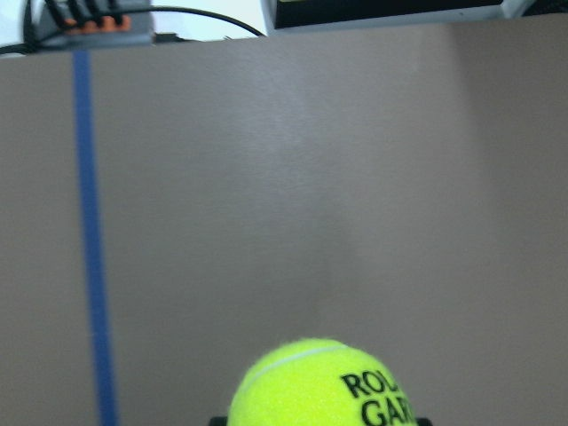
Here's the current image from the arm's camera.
> Roughly how far is the point at (373, 224) from the point at (454, 115) in the actual scene? No need to be exact.
The distance is about 3 inches.
> Which of the two, the point at (454, 115) or the point at (114, 347), is further from the camera?
Probably the point at (454, 115).
> What depth does the camera see the point at (84, 136) at? No need to be exact.
9 inches.
> How far does the point at (295, 139) lie from the point of view of this shot? No need to be exact.
That's 9 inches.
> Guess how far the point at (238, 297) is from the lens. No need to be exact.
The depth is 9 inches.
> How far away does the point at (106, 319) sit from the point where this was shot? No need to be exact.
That's 8 inches.
